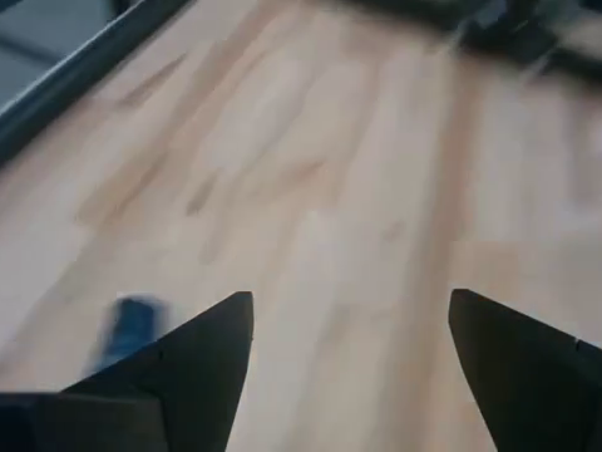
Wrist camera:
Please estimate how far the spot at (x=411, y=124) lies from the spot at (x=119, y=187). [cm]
28.2 centimeters
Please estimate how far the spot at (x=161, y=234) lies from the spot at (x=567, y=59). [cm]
52.7 centimeters
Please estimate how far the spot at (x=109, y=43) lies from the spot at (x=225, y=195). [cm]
21.2 centimeters
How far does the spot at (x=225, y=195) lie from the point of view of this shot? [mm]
333 millimeters
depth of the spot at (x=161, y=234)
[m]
0.306 meters
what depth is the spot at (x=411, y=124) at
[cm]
41.6 centimeters
